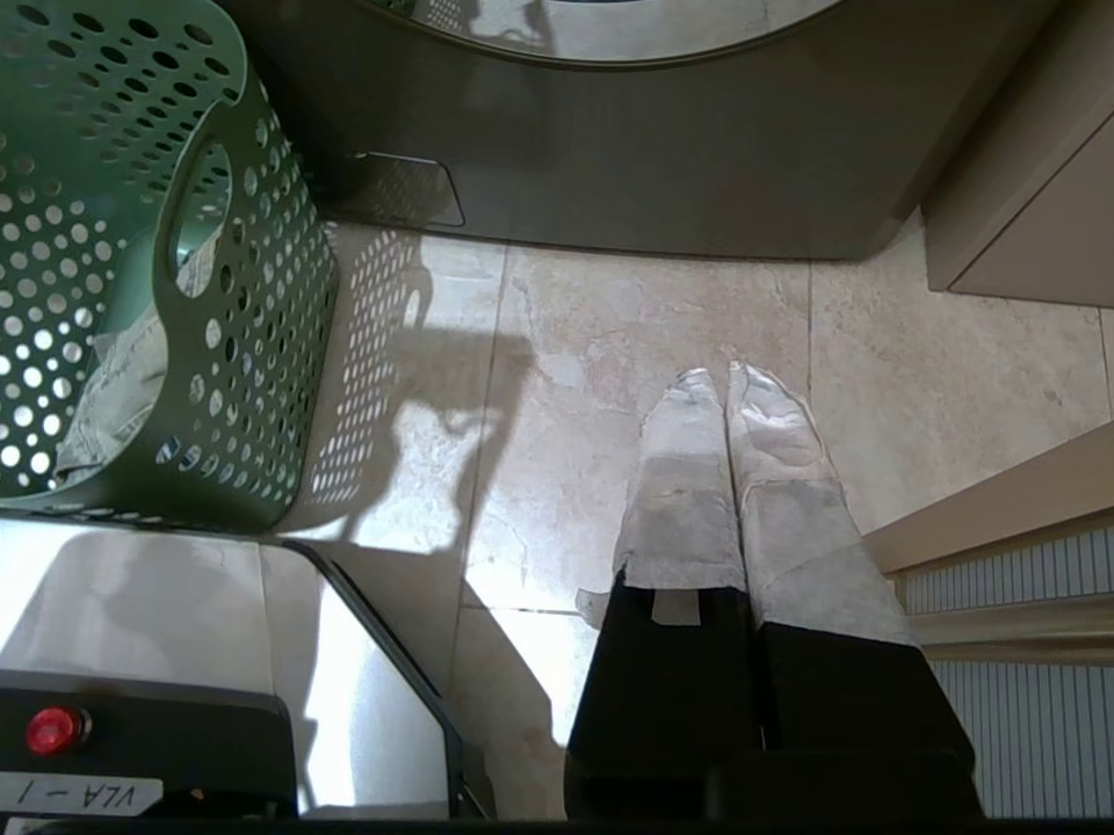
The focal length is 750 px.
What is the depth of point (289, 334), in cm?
65.1
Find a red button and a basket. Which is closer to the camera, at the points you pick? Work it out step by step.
Red button: pixel (55, 731), depth ≈ 44.8 cm
Basket: pixel (55, 291), depth ≈ 67.7 cm
Compare the depths: 44.8 < 67.7
Answer: red button
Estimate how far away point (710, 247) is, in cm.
78.8
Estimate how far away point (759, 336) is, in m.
0.801
